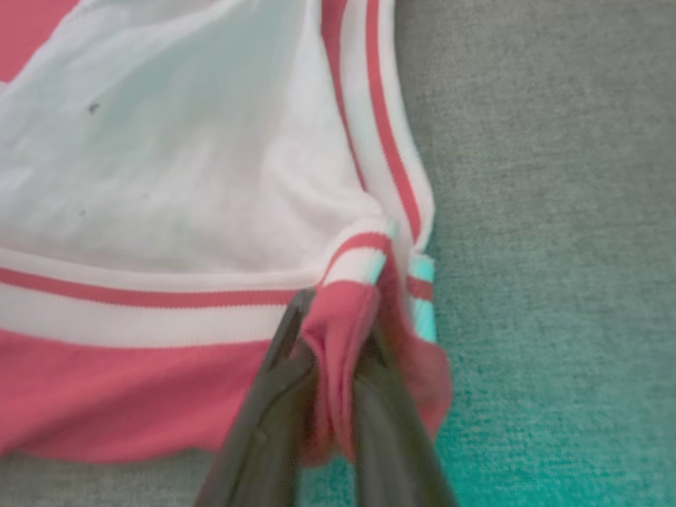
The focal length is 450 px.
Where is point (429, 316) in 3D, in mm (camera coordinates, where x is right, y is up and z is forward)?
(19, -13, 94)

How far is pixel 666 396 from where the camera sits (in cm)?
8.5

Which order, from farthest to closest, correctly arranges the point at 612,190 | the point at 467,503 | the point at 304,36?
the point at 304,36 → the point at 612,190 → the point at 467,503

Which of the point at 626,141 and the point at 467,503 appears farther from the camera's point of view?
the point at 626,141

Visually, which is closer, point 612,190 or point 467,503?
point 467,503

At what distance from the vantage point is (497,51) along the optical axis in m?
0.130

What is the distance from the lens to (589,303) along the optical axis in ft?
0.312

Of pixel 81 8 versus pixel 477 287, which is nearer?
pixel 477 287

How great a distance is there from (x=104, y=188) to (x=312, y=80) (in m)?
0.061

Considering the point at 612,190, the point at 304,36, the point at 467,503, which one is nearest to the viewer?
the point at 467,503

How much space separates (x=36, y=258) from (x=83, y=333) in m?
0.024

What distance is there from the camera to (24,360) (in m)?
0.108

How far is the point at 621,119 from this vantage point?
0.372 feet

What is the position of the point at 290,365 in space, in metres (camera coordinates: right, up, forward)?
(-0.009, -0.020, 0.080)

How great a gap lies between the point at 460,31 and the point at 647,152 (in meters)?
0.063

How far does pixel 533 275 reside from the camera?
99 mm

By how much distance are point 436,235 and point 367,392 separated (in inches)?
1.88

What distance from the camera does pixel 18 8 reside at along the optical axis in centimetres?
17.4

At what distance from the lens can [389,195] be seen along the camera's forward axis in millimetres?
110

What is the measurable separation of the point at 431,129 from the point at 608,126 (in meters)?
0.043

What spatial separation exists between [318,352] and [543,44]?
0.359 feet

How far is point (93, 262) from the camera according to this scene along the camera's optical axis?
11.0cm

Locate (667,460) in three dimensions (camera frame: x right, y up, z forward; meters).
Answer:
(0.061, -0.038, 0.081)
